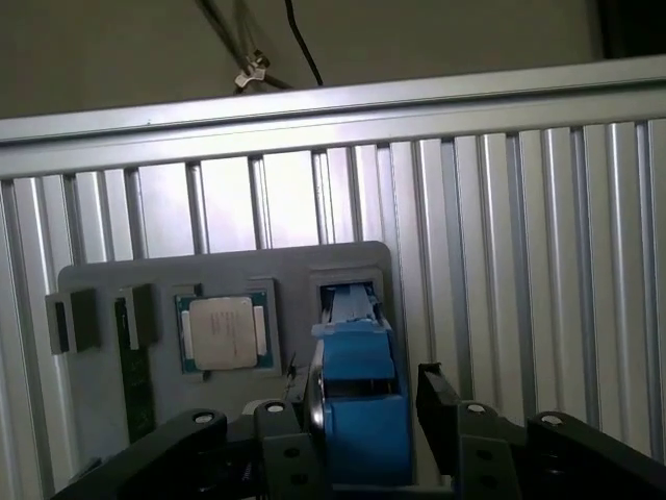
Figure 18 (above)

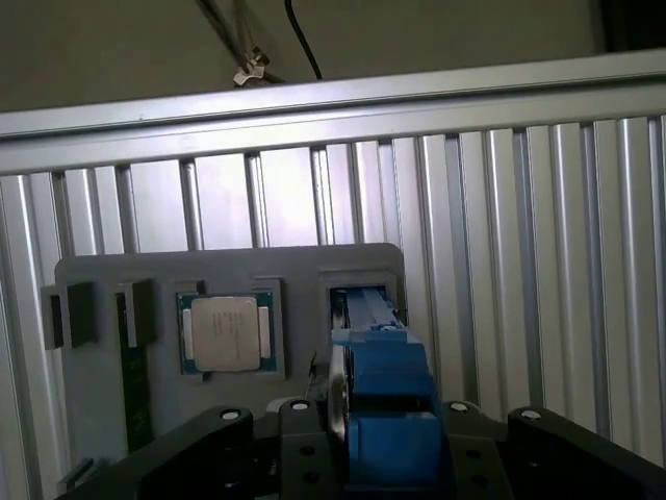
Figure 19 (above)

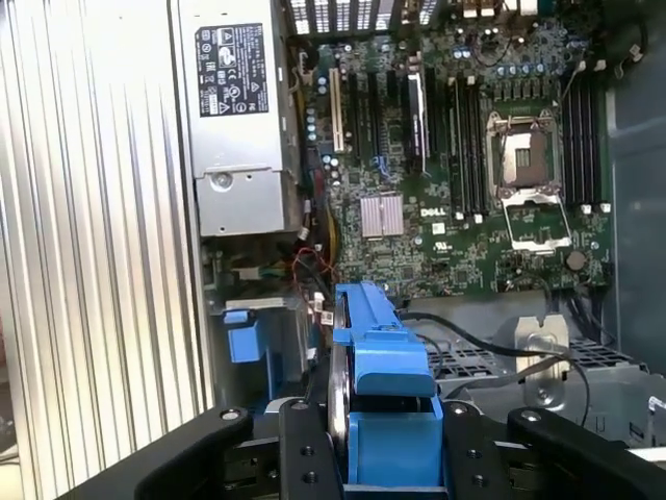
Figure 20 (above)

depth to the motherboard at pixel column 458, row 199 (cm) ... 44.3
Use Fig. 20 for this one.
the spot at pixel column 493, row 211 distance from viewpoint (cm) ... 44.7
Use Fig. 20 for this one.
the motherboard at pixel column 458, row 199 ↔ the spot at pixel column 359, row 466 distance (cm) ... 38.6
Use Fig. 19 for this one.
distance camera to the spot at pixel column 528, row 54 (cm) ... 96.6
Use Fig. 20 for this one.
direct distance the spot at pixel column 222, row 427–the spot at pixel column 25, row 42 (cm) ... 56.6
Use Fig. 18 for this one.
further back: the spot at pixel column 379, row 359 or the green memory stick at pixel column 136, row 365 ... green memory stick at pixel column 136, row 365
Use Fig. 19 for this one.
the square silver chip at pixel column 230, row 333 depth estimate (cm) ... 22.7
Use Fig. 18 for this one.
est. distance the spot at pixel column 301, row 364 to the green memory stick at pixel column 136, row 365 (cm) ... 9.5
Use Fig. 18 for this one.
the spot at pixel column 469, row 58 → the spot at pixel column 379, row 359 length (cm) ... 102.7
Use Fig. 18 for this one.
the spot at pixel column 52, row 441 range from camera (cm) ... 25.8
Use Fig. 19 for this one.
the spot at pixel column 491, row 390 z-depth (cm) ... 24.8
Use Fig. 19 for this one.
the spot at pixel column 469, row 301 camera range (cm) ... 24.8
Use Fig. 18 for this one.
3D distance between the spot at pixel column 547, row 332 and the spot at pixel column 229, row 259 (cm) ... 20.2
